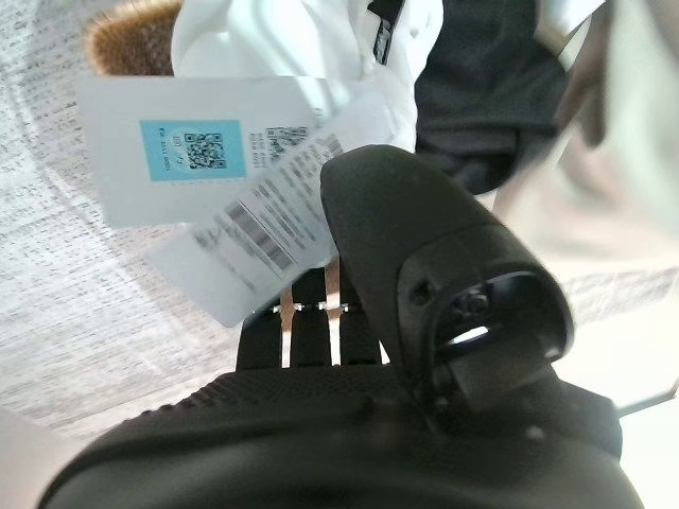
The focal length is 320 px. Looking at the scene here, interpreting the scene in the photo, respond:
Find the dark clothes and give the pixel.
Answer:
[489,97]

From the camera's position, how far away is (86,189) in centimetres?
46.5

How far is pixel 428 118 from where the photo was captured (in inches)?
13.15

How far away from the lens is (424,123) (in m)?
0.336

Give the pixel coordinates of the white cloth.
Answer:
[286,37]

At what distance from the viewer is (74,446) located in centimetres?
87.6

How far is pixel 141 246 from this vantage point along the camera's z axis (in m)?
0.542

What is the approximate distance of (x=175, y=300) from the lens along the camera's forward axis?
0.629m

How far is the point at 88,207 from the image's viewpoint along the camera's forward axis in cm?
48.4
